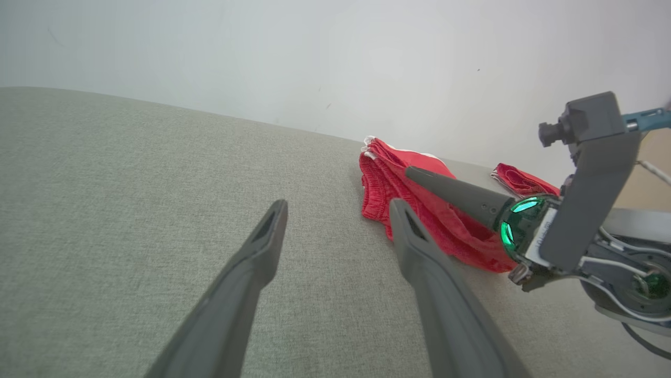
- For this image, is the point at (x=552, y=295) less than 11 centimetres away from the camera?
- no
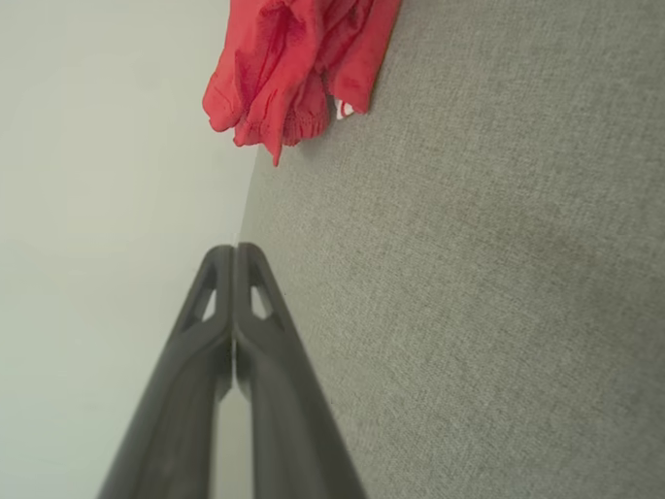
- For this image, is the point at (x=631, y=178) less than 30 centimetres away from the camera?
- yes
